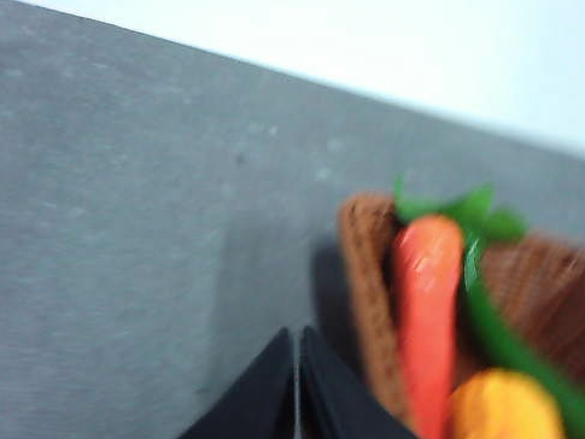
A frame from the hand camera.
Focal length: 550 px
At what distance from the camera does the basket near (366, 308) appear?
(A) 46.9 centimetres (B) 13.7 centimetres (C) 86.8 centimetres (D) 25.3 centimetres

D

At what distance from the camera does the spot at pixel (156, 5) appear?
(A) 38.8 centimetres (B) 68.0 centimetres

B

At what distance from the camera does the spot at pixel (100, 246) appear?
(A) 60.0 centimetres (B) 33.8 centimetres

B

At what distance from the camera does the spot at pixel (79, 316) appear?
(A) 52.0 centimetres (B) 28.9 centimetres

B

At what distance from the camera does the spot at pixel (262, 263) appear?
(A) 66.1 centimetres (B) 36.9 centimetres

B

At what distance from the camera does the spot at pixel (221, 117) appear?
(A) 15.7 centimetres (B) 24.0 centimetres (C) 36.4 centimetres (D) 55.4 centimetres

D

